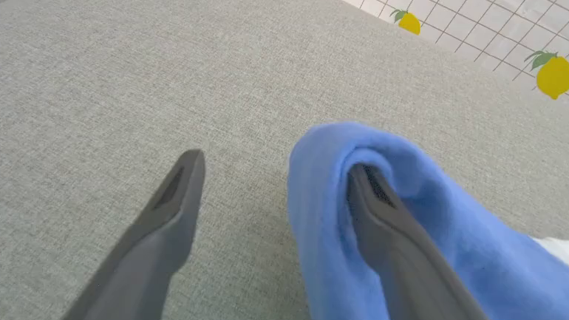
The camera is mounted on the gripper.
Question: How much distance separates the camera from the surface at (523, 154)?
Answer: The image puts the surface at (523, 154) at a depth of 11.3 inches.

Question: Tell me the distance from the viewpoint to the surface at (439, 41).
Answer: The image puts the surface at (439, 41) at a depth of 34.0 inches.

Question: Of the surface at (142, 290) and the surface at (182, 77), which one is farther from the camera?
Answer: Between the surface at (182, 77) and the surface at (142, 290), the object deeper in the scene is the surface at (182, 77).

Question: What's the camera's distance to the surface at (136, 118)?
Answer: The image puts the surface at (136, 118) at a depth of 8.1 inches.

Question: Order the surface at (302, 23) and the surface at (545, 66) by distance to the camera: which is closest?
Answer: Checking the surface at (302, 23) against the surface at (545, 66), the one with less depth is the surface at (302, 23).

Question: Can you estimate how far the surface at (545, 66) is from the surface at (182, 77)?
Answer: The distance separating the surface at (182, 77) and the surface at (545, 66) is roughly 35.0 inches.

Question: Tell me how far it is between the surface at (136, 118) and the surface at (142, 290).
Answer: The real-world distance between the surface at (136, 118) and the surface at (142, 290) is approximately 6.2 inches.

